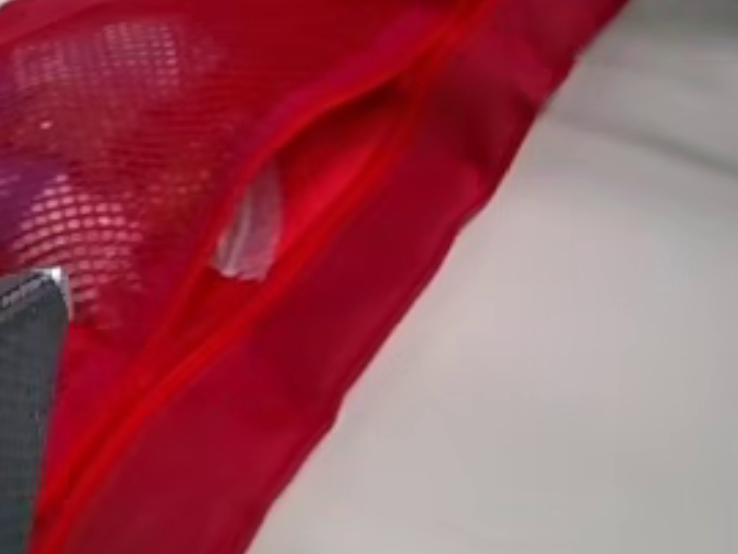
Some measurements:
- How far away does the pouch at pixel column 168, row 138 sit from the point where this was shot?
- 27.8 cm.
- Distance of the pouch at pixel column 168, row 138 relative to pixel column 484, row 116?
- 9.2 cm.
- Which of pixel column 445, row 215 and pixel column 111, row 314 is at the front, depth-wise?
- Pixel column 111, row 314.
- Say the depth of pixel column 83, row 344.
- 23.9 cm.
